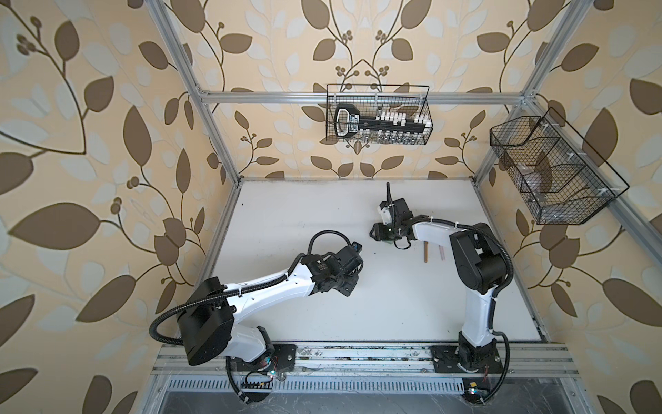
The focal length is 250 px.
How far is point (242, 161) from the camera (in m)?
1.19
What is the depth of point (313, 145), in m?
1.11
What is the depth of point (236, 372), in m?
0.73
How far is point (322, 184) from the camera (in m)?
1.21
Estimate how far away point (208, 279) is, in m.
0.45
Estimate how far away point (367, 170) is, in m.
1.23
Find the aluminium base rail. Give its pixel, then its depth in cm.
(325, 361), 76.1 cm
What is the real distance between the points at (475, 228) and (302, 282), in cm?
40.2
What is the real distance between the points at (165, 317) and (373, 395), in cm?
58.3
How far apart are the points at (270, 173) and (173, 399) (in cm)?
88.4
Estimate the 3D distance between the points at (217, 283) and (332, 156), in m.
0.81
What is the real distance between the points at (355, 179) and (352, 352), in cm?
75.5
